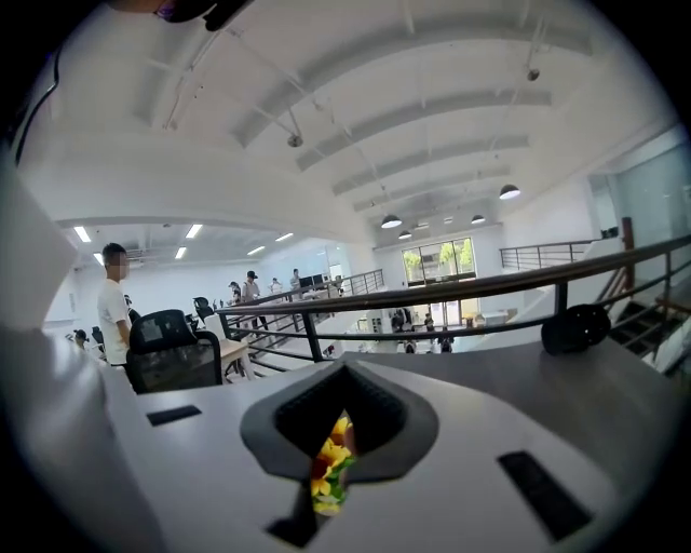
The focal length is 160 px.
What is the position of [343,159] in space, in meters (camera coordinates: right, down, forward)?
(-0.081, -2.620, 3.086)

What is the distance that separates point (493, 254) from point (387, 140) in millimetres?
5555

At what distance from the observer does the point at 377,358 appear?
0.687 m

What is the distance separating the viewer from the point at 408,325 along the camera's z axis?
6.816 meters

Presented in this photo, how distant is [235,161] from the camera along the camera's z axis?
6.188ft

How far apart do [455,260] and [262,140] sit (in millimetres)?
6728

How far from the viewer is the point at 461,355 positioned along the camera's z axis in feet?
1.728

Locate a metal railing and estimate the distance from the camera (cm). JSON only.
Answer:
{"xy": [432, 298], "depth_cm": 66.7}

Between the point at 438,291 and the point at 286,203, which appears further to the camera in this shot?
the point at 286,203

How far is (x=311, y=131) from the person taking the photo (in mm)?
2174

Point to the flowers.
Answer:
(333, 463)

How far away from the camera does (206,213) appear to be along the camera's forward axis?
1.565 metres

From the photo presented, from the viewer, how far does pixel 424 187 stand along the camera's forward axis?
171.28 inches

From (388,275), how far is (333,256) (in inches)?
96.40

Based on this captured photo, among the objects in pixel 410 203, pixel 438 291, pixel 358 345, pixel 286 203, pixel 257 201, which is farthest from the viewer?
pixel 410 203

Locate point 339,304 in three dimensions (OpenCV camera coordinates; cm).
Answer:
(-4.3, 13.5, 87.1)

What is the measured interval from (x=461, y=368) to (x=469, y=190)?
6509mm

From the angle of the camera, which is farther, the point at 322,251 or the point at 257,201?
the point at 322,251

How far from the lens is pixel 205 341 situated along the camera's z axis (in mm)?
573
